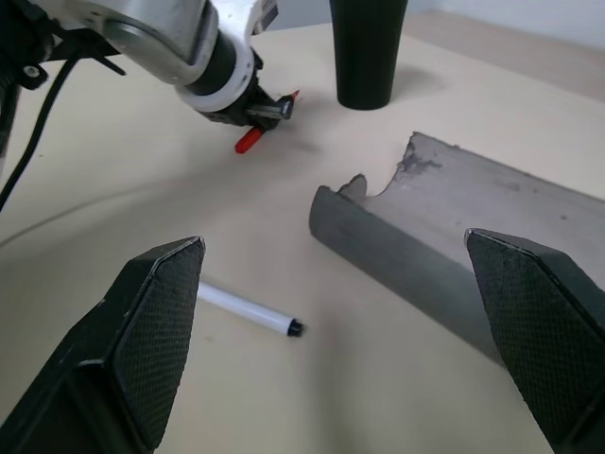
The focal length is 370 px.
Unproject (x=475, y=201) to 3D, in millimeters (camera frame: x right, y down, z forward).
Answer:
(127, -18, 267)

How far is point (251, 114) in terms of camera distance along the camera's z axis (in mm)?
319

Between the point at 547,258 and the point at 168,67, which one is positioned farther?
the point at 168,67

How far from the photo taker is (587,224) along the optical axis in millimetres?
232

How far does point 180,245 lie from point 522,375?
7.9 centimetres

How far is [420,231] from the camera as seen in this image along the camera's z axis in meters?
0.246

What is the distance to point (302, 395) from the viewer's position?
166mm

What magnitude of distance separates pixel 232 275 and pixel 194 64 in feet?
0.437

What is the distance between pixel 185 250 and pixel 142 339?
1.07 inches

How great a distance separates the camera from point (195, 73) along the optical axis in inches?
9.39

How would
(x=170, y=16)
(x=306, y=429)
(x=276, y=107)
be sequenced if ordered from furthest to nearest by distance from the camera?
(x=276, y=107)
(x=170, y=16)
(x=306, y=429)

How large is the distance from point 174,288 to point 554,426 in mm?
77

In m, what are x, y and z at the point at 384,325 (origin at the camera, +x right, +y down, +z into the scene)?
(0.044, 0.051, 0.192)

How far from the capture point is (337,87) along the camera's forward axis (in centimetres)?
39.8

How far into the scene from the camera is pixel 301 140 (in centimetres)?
34.7

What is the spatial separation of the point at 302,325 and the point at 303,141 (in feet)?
0.658

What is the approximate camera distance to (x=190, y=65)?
0.231m

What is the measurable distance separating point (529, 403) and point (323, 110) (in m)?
0.363

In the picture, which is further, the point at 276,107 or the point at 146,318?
the point at 276,107

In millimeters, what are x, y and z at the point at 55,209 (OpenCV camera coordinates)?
(-184, -13, 279)

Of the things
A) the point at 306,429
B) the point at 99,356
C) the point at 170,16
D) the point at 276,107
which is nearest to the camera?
the point at 99,356

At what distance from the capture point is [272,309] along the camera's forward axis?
0.662ft
